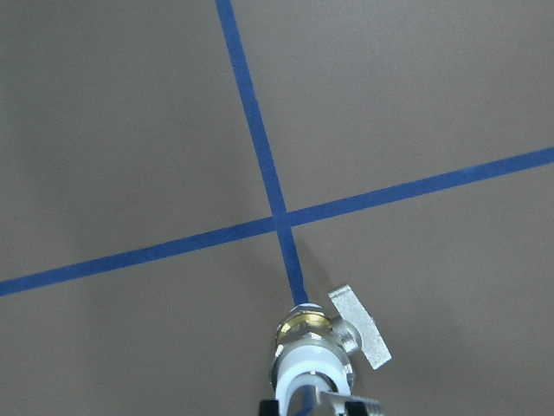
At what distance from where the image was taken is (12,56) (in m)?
0.275

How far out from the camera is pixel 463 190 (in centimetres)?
25.9

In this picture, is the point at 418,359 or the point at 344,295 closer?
the point at 344,295

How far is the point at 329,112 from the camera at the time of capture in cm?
26.3

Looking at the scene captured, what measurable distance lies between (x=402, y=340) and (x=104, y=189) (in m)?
0.226

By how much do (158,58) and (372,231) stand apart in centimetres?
18.4

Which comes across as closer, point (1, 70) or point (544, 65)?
point (544, 65)

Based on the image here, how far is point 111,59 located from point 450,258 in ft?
0.863

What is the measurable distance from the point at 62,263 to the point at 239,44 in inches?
7.60

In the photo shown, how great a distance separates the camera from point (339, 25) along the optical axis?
0.855ft

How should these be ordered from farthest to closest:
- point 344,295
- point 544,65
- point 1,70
1. point 1,70
2. point 544,65
3. point 344,295

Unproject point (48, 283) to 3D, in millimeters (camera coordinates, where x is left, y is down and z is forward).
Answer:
(161, 54, 280)

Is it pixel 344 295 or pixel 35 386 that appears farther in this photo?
pixel 35 386

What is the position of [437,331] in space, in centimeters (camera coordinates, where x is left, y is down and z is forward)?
(-10.6, 8.3, 26.4)

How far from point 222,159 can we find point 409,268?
5.66 inches

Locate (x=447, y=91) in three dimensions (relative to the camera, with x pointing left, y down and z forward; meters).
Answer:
(-0.110, -0.074, 0.258)

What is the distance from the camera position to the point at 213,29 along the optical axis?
0.266m

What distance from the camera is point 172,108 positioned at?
270 mm

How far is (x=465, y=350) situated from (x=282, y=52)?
23.1cm

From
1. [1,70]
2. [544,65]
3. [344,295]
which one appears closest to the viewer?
[344,295]

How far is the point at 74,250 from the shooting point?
278mm

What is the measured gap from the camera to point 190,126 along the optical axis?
0.269 m

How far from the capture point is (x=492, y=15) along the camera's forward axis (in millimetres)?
254
